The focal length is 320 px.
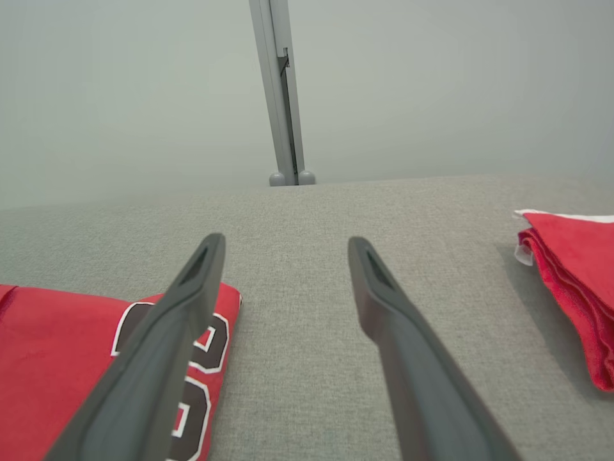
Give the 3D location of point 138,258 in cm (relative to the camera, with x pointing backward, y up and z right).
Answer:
(-32.9, -3.0, -18.2)

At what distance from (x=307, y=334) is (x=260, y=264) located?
0.091m

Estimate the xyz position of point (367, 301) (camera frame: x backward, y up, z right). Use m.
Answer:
(-0.086, -0.019, 0.016)

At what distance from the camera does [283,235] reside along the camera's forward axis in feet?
1.106

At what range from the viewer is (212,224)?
371 millimetres

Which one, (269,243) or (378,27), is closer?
(269,243)

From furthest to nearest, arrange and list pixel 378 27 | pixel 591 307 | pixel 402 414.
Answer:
1. pixel 378 27
2. pixel 591 307
3. pixel 402 414

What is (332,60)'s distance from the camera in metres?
0.591

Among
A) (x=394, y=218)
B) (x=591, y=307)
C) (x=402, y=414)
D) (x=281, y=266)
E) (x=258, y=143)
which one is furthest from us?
(x=258, y=143)

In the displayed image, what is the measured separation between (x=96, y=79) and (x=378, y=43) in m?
0.599

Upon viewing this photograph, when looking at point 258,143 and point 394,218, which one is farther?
point 258,143

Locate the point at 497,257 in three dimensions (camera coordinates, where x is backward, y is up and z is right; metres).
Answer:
(-0.285, -0.024, 0.169)

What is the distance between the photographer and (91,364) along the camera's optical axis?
19.1 centimetres

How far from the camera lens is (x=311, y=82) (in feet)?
2.029

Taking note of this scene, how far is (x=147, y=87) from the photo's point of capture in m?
0.650

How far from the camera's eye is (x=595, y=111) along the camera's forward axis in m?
0.596

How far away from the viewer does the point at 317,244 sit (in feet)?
1.045

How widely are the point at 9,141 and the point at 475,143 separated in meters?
1.141

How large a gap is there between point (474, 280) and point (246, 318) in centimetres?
19.0

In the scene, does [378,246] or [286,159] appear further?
[286,159]

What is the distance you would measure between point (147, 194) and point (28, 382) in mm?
703

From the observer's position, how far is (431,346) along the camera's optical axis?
0.228 feet

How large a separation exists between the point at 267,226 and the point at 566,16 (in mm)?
614
